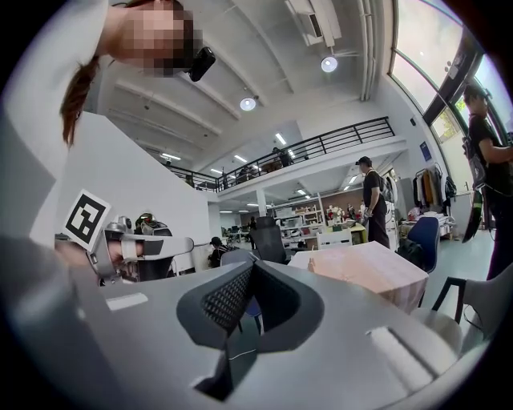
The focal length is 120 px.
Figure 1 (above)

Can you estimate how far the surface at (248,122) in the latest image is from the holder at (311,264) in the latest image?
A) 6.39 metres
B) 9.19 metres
A
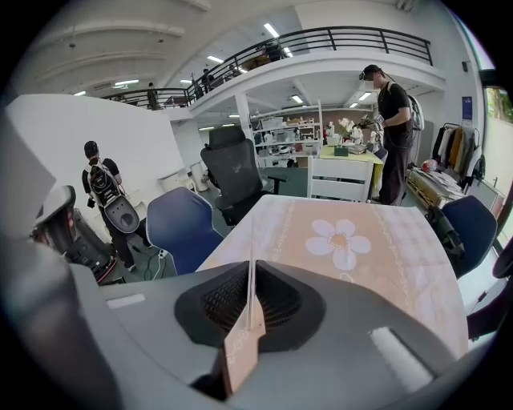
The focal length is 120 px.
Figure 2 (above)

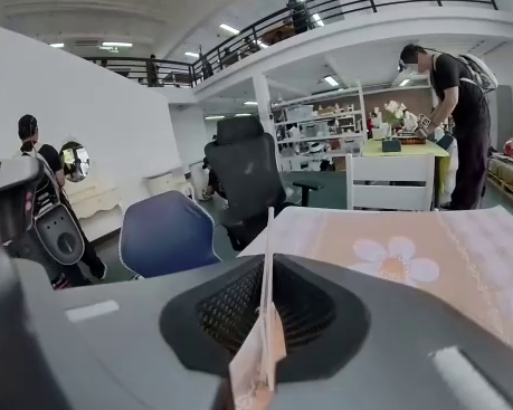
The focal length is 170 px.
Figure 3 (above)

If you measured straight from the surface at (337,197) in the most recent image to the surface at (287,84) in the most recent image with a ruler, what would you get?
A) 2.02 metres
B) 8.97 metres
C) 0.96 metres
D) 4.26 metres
D
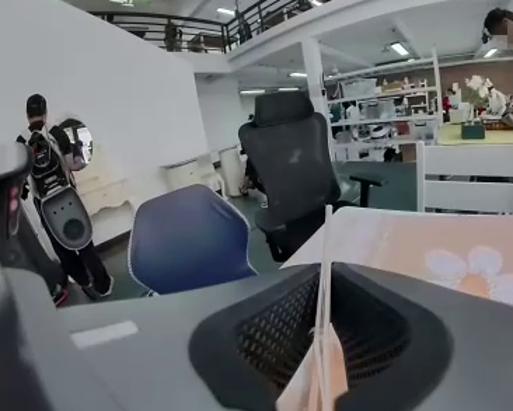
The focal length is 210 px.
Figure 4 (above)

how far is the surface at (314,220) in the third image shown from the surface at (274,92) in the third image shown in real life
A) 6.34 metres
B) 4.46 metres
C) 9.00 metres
A
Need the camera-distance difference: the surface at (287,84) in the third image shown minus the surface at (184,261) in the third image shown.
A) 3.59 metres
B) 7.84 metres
A
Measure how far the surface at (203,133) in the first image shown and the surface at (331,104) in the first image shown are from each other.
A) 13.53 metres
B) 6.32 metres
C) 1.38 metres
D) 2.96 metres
B
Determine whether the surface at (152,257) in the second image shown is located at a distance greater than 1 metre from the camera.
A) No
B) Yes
B
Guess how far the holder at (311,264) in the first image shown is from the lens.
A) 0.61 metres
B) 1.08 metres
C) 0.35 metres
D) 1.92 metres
A
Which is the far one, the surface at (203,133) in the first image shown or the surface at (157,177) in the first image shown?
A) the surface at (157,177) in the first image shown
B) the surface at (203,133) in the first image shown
B
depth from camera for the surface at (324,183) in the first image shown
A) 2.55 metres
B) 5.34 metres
B
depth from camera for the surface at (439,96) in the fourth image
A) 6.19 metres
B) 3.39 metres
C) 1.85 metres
C
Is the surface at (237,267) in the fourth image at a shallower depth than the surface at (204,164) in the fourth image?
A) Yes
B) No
A
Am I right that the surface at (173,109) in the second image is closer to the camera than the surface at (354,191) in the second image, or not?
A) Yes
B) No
B
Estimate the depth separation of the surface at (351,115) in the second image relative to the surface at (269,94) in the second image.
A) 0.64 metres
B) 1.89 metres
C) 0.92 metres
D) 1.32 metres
C
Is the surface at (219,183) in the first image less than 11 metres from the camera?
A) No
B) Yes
B
